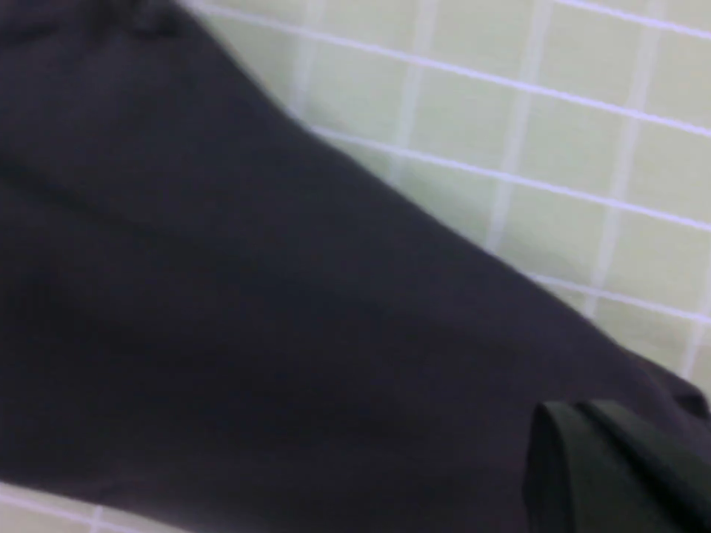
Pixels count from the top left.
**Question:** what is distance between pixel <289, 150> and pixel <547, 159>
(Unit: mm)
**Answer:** 109

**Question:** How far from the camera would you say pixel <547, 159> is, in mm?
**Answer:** 289

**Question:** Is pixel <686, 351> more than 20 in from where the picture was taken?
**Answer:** no

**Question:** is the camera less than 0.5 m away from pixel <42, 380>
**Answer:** yes

